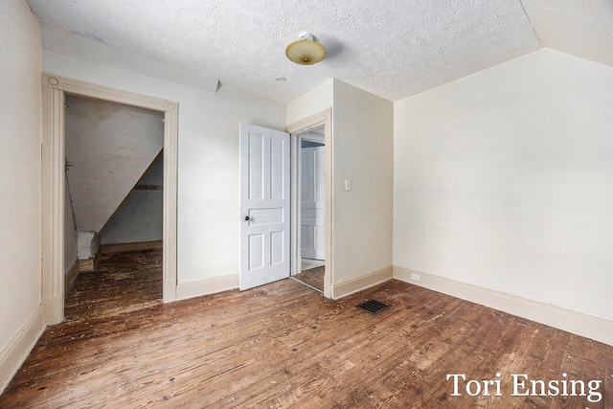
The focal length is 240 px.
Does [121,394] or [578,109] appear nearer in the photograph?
[121,394]

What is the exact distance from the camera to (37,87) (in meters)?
2.03

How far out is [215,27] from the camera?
194 centimetres

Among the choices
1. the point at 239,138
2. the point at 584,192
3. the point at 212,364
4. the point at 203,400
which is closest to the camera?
the point at 203,400

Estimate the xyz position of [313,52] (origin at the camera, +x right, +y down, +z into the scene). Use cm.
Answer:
(6, -123, 194)

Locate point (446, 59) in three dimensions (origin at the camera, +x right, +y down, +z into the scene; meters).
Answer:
(1.41, -1.45, 2.40)

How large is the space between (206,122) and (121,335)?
2.32 meters

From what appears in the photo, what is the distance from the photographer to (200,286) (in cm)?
286

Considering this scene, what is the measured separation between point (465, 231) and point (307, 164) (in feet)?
9.13

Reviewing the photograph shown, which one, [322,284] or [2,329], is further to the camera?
[322,284]

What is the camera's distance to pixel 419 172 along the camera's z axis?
321cm

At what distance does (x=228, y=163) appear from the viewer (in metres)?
3.05

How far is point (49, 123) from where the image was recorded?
6.97 ft

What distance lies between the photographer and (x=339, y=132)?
9.32 feet

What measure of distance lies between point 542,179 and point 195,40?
11.3ft

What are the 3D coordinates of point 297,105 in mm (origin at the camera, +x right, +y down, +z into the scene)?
(-128, -1386, 3355)

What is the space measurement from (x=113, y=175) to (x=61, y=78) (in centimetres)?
163

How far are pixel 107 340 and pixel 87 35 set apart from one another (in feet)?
8.58

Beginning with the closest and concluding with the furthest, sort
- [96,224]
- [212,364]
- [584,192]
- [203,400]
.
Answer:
1. [203,400]
2. [212,364]
3. [584,192]
4. [96,224]

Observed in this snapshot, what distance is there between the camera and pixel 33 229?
1947mm

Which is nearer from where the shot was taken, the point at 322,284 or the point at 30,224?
the point at 30,224

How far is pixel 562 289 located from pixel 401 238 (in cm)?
160

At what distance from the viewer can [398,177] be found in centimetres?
345
